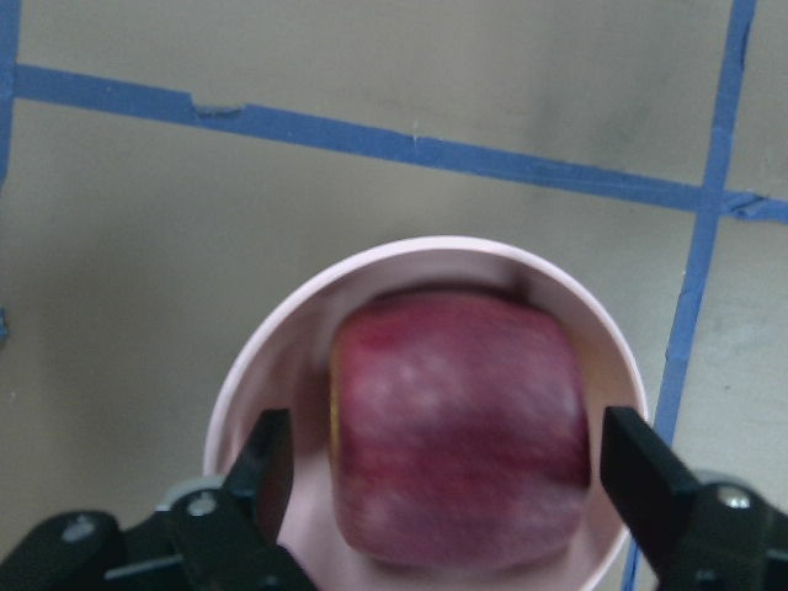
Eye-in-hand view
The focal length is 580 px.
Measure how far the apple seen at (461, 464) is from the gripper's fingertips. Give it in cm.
~1.8 centimetres.

